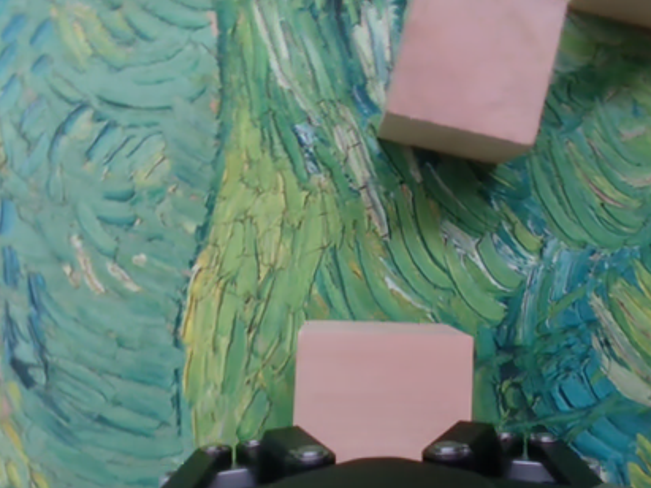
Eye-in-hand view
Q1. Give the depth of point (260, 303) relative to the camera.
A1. 32.2 cm

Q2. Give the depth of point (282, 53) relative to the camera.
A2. 32.4 cm

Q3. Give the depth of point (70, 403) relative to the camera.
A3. 32.1 cm

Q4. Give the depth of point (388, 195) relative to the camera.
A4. 32.4 cm

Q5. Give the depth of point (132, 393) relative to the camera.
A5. 32.1 cm

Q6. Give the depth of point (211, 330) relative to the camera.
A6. 32.2 cm

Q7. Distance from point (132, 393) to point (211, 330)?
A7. 4.3 cm

